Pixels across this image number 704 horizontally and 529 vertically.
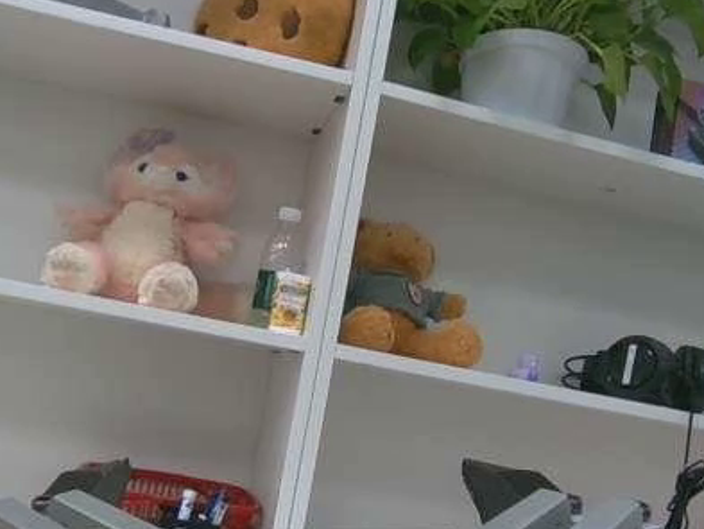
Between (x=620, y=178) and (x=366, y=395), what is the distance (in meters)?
0.495

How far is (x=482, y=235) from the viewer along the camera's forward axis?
1.195 meters

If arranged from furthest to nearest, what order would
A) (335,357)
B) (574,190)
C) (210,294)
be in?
(574,190), (210,294), (335,357)

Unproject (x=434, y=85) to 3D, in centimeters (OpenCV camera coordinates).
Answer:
(12.5, -27.8, 113.7)

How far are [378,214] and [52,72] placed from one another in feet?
1.764

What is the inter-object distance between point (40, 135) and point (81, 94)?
0.089 meters

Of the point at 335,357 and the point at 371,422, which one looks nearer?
the point at 335,357

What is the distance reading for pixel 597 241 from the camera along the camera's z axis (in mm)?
1254

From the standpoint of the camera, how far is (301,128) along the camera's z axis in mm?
1083

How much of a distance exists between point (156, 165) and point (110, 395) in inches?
13.62

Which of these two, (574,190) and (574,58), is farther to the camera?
(574,190)

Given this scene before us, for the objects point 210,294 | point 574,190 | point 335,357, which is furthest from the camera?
point 574,190

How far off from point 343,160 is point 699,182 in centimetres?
52.4

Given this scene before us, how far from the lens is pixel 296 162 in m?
1.122

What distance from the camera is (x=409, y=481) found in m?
1.110

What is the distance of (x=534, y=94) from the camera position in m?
1.000

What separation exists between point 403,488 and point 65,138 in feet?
2.467

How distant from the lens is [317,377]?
852 mm

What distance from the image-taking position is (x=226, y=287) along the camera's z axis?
101.7 centimetres

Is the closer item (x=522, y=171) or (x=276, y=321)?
(x=276, y=321)

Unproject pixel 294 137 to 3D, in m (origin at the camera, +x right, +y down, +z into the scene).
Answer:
(-0.093, -0.201, 1.124)

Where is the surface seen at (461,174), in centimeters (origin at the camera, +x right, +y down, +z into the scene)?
(17.4, -14.4, 118.2)

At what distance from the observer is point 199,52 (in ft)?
2.826
